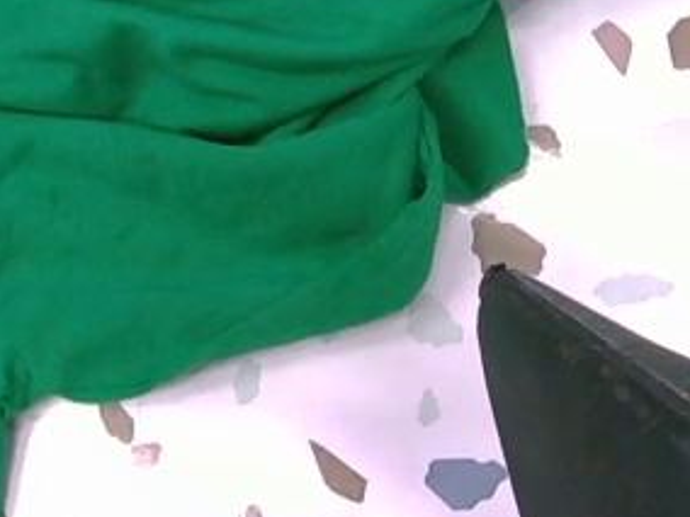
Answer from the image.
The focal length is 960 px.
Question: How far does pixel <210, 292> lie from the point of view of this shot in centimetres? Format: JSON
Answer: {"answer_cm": 24.9}

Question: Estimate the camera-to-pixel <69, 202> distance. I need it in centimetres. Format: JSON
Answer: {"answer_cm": 25.4}

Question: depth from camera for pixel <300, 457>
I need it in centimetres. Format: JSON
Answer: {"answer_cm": 24.7}

